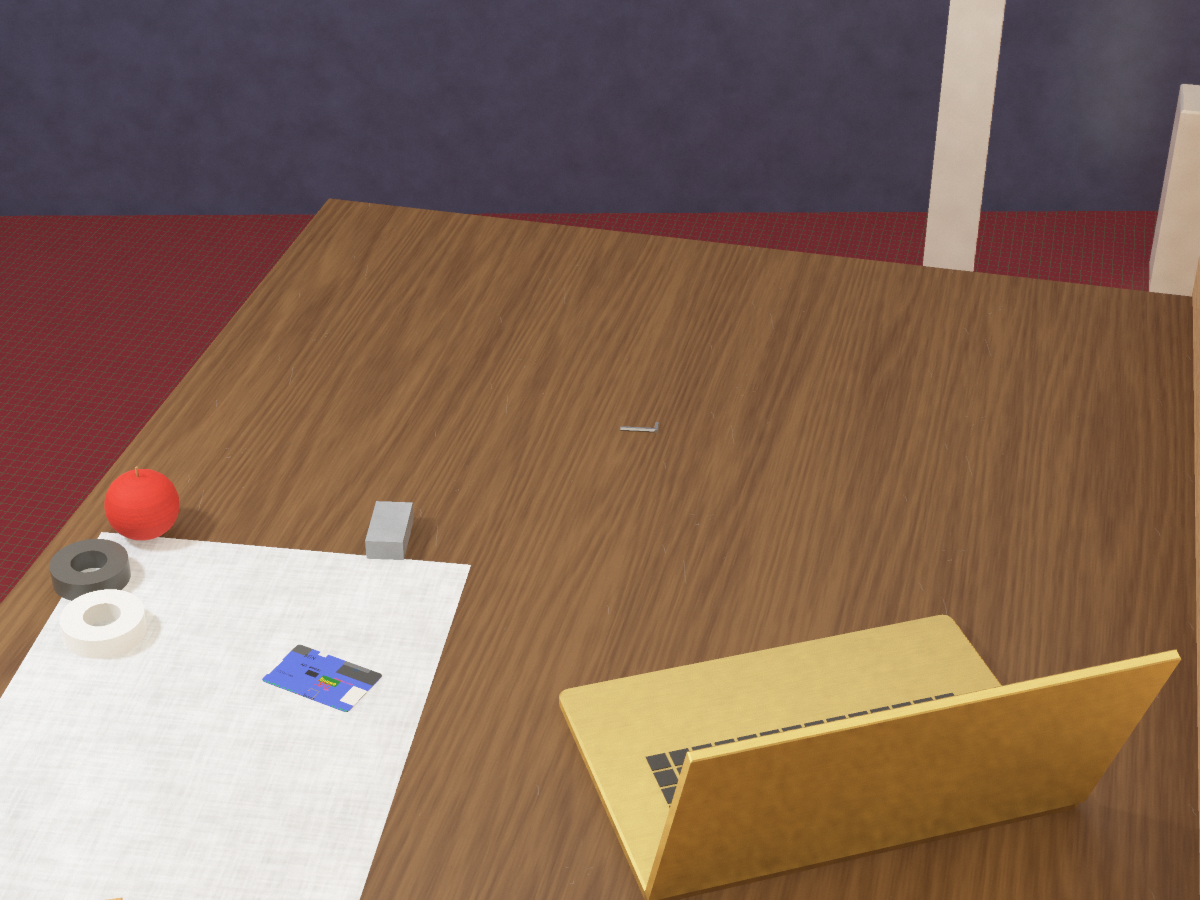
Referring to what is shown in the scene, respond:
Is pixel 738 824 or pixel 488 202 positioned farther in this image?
pixel 488 202

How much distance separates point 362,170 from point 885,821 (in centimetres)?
278.2

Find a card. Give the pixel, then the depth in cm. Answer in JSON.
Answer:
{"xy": [322, 678], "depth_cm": 163.3}

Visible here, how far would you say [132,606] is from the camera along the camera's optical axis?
5.526ft

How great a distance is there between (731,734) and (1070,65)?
2.65 m

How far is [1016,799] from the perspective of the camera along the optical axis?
1459 millimetres

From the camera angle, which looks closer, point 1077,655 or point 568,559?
point 1077,655

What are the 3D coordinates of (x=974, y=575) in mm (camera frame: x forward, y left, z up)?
(1755, -334, -112)

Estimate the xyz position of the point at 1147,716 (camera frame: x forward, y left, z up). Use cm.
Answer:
(159.8, -44.5, -21.6)

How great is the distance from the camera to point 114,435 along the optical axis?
334.4 cm

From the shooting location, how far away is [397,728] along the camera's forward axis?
158.3 cm

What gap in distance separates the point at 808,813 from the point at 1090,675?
0.22 m

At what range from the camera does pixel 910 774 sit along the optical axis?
4.469 ft

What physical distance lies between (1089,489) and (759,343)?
0.40 meters

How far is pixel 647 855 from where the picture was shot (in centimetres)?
145.0

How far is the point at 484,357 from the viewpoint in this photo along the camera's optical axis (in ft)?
6.79

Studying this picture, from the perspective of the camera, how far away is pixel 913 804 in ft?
4.62

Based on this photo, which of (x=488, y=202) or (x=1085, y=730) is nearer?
(x=1085, y=730)
